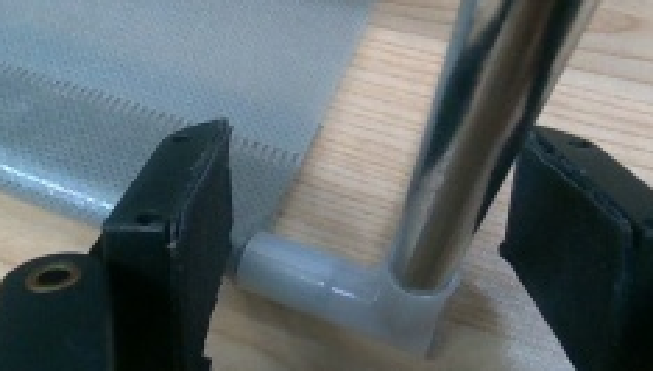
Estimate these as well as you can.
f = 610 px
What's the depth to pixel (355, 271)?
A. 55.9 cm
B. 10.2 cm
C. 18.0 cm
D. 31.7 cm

B.

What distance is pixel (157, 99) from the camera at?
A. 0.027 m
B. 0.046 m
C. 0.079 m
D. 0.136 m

D.

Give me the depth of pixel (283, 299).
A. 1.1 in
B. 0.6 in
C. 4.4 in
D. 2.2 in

C.

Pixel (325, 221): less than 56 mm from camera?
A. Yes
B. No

B.

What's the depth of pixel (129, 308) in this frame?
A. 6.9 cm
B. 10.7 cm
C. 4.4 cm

A.

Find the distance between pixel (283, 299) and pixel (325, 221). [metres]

0.020 m

